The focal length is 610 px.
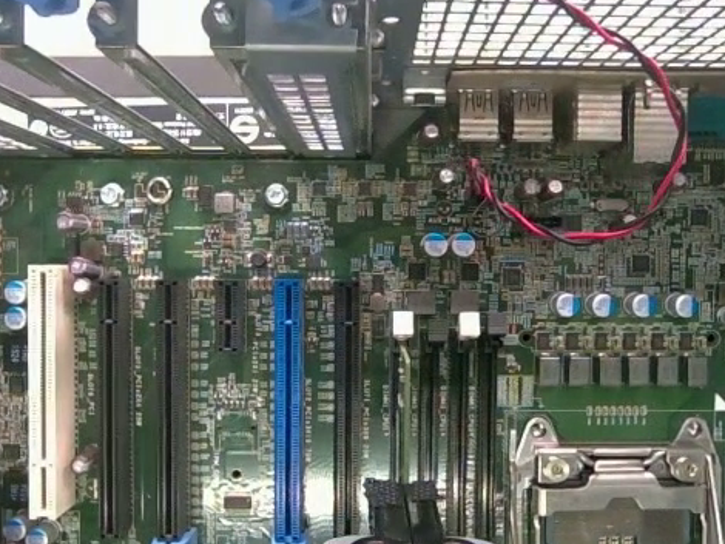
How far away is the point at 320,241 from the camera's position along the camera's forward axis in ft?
0.71

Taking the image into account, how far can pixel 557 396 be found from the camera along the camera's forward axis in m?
0.22

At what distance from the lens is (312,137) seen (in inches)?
7.21

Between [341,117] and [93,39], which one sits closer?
[93,39]

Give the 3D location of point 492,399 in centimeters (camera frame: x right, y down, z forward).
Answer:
(4.6, 4.5, 21.4)

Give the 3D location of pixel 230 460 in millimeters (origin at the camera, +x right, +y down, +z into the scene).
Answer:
(-47, 68, 218)

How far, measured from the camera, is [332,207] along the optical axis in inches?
8.55

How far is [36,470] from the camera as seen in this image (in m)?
0.20

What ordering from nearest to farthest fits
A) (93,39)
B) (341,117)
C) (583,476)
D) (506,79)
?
(93,39)
(341,117)
(506,79)
(583,476)

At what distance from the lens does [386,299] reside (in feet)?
0.71

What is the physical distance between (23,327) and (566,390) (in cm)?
19.4

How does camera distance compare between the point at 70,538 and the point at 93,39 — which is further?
the point at 70,538

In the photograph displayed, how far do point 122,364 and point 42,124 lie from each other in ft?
0.28

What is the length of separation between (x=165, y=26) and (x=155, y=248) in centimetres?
12.0

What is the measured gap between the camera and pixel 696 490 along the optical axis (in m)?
0.21

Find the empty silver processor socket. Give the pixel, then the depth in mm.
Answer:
(605,515), 213 mm

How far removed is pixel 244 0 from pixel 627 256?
0.16 metres

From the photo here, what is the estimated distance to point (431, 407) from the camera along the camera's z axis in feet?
0.70
